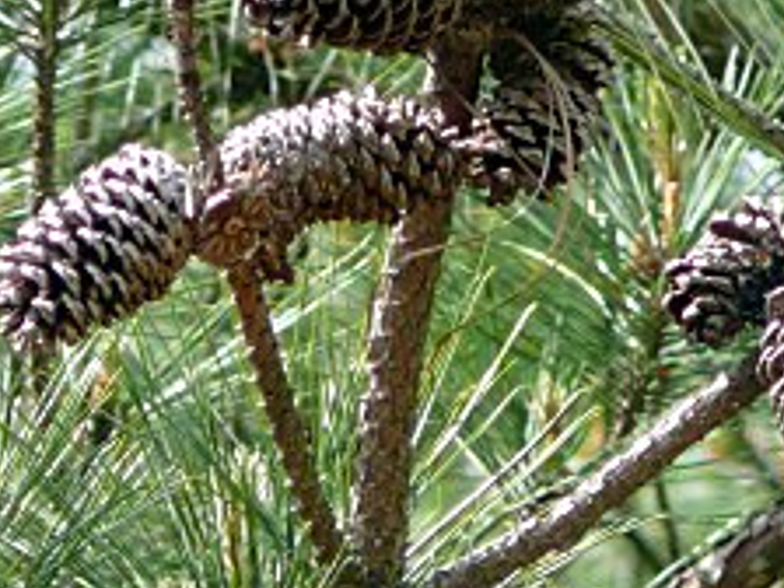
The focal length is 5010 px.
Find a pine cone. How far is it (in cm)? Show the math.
Position in the image: (320, 176)
Edges: (201, 229), (435, 127)
Span in pixels = √((435 - 201)² + (229 - 127)²) = 255 px
Physical span ≈ 7.0 cm
Depth = focal length · physical span / span in pixels = 5010 · 7.0 / 255 = 137.5 cm
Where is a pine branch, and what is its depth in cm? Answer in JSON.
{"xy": [250, 288], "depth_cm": 135.5}
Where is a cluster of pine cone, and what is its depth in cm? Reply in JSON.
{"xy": [330, 145], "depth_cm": 137.8}
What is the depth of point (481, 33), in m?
1.412
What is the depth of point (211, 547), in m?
1.399
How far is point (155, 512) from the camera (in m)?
1.444
